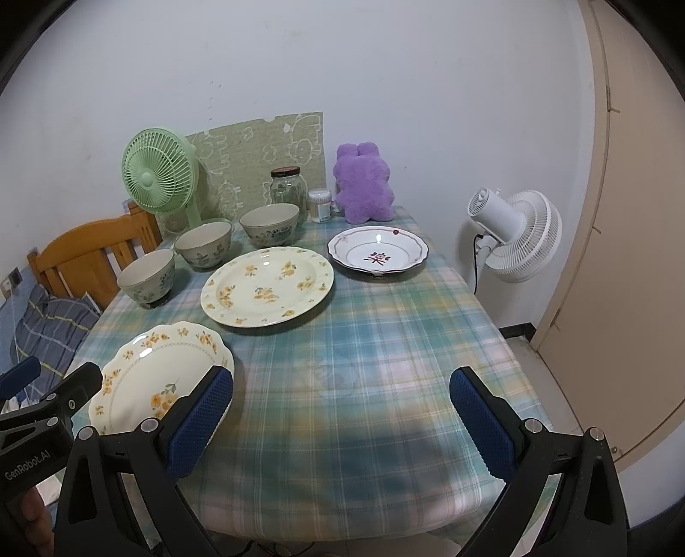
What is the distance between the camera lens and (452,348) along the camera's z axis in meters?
0.305

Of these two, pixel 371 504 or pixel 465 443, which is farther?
pixel 465 443

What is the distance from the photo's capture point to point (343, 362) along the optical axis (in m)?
0.299

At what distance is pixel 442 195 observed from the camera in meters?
0.735

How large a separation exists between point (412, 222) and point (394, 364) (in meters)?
0.436

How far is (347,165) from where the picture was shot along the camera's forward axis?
59.3cm

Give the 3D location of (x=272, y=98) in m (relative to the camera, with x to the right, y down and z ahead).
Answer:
(-0.179, -0.506, 0.531)

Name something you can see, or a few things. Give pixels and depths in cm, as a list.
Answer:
- round plate (268, 291): 41.0 cm

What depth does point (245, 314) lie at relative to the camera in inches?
14.17

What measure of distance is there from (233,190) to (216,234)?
23.4 cm

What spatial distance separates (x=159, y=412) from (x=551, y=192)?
49.44 inches

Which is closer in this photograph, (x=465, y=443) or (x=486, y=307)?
(x=465, y=443)

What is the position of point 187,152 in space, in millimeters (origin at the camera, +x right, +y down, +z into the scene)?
(-312, -287, 414)

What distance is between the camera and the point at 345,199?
60.6cm

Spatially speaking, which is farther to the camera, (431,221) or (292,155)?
(431,221)

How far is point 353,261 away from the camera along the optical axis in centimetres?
47.0

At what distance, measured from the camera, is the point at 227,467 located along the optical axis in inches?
7.65
